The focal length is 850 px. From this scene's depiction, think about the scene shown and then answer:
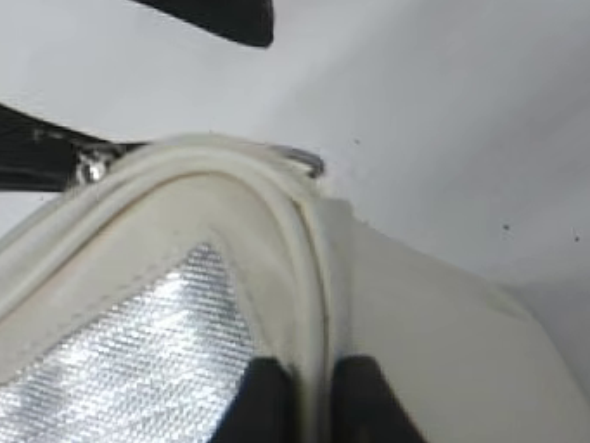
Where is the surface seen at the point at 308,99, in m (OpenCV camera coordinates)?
(0.005, -0.043, 0.300)

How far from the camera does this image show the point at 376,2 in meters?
0.288

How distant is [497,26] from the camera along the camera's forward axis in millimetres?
259

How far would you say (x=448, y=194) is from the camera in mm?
262

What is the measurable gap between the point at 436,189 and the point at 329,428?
16.9cm

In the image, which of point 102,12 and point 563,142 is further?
point 102,12

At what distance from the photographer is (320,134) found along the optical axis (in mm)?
295

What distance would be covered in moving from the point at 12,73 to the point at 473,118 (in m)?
0.245

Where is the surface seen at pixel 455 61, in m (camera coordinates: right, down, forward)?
(0.050, -0.050, 0.266)

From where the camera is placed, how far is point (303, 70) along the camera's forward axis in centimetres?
30.4

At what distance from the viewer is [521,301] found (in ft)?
0.793

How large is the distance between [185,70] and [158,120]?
0.077 ft

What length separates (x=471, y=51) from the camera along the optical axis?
0.864 ft

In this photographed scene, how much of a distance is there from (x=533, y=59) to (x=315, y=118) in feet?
0.262

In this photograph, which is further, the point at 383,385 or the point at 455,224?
the point at 455,224

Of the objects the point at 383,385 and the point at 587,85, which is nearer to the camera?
the point at 383,385

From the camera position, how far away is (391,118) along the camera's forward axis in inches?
10.95
